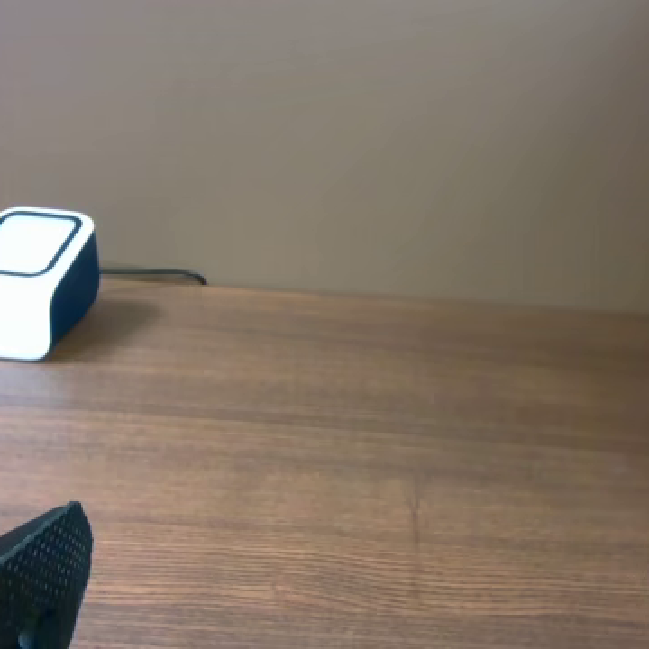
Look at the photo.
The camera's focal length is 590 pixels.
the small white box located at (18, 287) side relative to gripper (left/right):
Left.
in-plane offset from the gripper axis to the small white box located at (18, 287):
0.271 m to the left and 0.088 m down.
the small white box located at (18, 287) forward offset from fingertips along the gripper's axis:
0.340 m.
